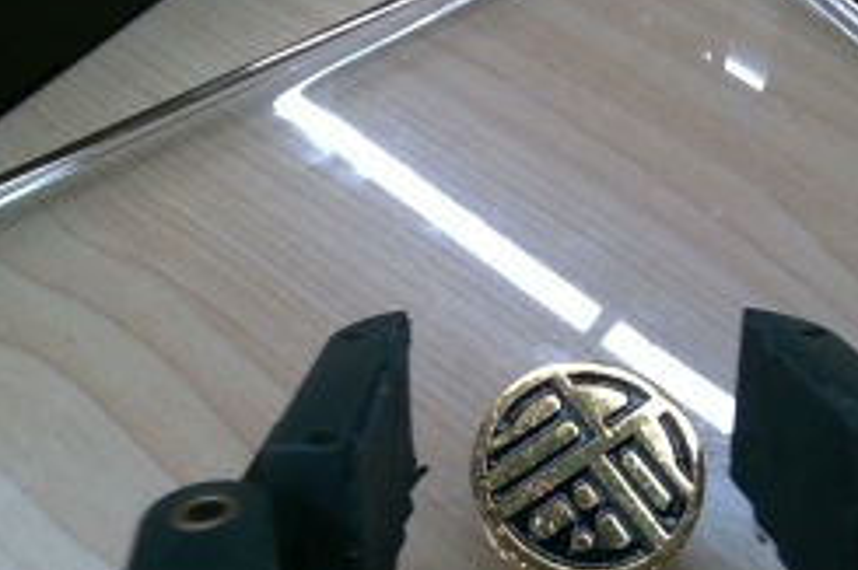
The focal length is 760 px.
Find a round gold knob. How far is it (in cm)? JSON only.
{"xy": [586, 463], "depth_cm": 10.8}
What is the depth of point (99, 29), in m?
0.19
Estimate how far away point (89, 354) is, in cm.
15.0
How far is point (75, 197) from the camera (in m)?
0.17
